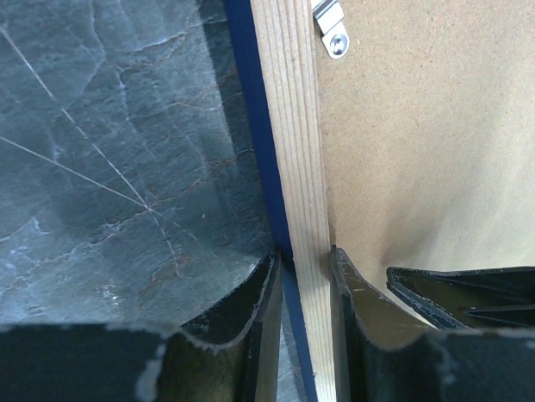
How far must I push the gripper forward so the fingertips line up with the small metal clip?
2.2 centimetres in the pointing direction.
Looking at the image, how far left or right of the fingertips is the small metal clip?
That's 0.9 centimetres right.
